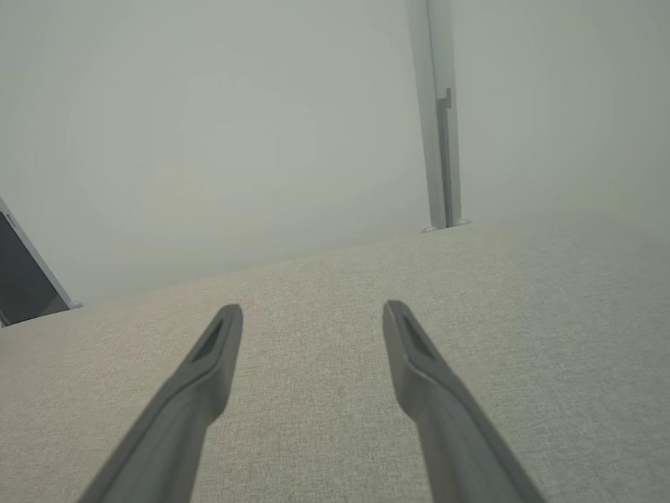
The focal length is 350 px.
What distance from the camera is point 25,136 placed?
70.9cm

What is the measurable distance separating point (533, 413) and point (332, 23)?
2.185 ft

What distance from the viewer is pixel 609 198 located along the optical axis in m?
0.790

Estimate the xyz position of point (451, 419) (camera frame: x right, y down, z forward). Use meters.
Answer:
(0.024, 0.034, 0.070)

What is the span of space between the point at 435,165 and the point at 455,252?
0.382m

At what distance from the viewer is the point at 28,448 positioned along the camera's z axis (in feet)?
0.862

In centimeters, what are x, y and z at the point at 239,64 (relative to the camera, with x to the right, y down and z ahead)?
(-17.8, -34.5, 66.7)

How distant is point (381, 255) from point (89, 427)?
1.176 ft

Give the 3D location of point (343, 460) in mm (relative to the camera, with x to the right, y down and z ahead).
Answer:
(6, 132, 211)

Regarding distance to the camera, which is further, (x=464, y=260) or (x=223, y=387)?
(x=464, y=260)

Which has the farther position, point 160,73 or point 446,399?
point 160,73

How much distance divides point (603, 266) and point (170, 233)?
799mm

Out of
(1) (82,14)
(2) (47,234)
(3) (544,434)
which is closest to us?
(3) (544,434)

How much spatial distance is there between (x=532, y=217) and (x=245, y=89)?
21.43 inches

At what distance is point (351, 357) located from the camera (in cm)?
28.7

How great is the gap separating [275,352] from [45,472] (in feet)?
0.671

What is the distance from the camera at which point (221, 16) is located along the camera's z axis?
0.632 metres

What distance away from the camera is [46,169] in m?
0.741

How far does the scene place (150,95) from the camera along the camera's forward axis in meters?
0.684

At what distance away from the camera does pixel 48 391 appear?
326 mm

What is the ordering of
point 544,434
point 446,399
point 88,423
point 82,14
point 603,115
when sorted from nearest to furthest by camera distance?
point 446,399, point 544,434, point 88,423, point 82,14, point 603,115

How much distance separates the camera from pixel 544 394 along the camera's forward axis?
233 mm

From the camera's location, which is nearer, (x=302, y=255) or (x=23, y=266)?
(x=302, y=255)
